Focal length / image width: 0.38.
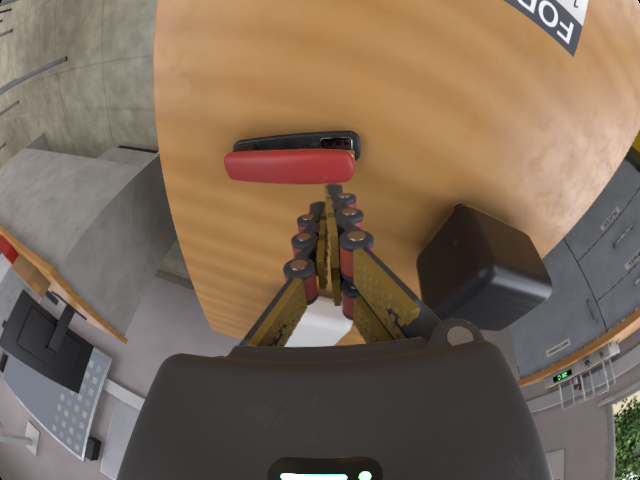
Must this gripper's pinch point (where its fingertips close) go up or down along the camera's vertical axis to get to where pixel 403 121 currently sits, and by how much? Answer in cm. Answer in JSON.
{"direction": "up", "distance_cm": 11.2}

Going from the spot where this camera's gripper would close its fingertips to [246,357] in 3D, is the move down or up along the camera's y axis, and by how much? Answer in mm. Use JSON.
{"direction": "down", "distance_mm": 42}

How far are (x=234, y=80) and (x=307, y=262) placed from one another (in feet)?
0.725

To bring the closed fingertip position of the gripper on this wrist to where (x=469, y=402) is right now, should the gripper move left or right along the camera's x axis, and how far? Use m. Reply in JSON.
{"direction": "right", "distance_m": 0.024}

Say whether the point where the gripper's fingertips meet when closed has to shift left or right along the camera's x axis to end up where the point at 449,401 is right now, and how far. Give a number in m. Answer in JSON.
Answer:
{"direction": "right", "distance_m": 0.020}

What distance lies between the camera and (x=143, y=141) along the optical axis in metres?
1.048

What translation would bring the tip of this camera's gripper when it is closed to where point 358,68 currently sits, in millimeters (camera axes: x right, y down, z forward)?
(32, -152, 20)

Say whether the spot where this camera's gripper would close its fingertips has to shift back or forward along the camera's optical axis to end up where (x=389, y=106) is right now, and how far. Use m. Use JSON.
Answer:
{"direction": "forward", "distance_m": 0.044}

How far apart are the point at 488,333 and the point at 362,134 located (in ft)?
8.455

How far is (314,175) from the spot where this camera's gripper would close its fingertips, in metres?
0.070

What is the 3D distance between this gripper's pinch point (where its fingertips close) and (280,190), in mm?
159

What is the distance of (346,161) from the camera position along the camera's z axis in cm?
20.6

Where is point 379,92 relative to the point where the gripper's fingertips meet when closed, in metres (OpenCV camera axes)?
(0.054, -0.134, 0.035)

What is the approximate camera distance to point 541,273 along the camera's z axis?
0.687ft

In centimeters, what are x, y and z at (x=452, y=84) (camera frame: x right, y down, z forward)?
(13.4, -15.7, 18.1)

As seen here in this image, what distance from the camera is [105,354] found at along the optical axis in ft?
4.213

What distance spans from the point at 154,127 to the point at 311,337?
1304 mm

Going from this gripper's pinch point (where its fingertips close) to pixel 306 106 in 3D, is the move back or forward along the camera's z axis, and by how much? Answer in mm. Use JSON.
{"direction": "forward", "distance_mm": 55}

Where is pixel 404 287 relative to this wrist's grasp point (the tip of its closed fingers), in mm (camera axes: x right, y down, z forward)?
(21, 28, -97)

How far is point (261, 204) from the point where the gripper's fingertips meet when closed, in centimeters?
18.6
